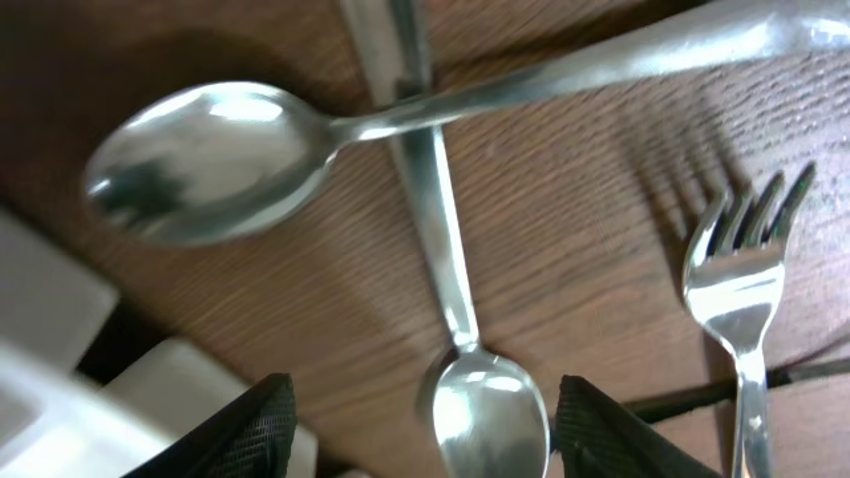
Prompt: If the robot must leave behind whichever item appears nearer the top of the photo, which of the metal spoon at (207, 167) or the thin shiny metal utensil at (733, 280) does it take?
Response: the thin shiny metal utensil

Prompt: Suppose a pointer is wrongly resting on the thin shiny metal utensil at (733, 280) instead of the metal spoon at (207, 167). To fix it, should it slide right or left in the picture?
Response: left

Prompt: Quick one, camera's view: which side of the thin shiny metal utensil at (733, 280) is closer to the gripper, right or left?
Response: left

